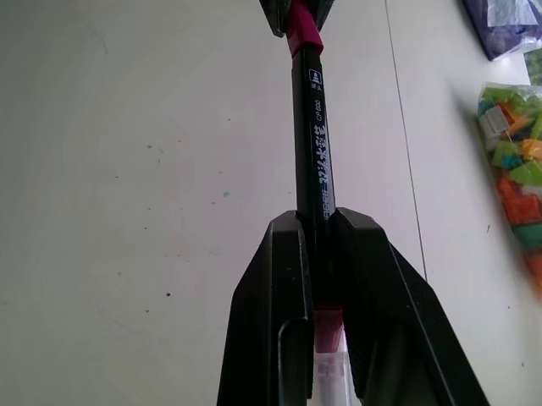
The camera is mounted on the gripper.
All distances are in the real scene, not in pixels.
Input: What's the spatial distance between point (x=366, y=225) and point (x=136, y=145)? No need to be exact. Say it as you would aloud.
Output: Five inches
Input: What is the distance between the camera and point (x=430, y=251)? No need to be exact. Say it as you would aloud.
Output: Eleven inches
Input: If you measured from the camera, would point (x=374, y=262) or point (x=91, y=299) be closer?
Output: Point (x=374, y=262)
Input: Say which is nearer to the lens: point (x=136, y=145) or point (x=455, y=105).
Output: Point (x=136, y=145)
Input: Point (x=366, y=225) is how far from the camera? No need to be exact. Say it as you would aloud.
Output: Three inches
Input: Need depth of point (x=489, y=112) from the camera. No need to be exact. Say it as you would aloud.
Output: Fifteen inches
